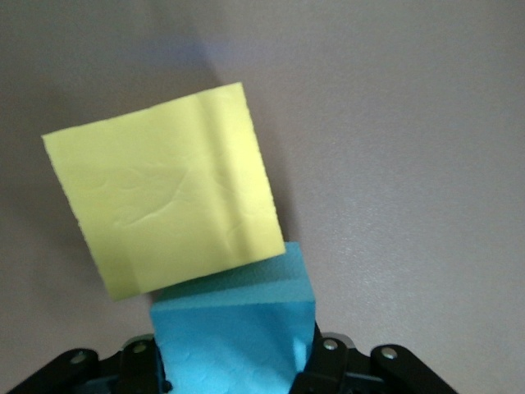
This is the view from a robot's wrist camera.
Which border of the frame, left or right, lies furthest from the yellow block near (165, 182)?
right
In photo terms, if a rope tied to the yellow block near (165, 182) is pulled rightwards, does the yellow block near (165, 182) move toward the centre or away from the centre?
toward the centre
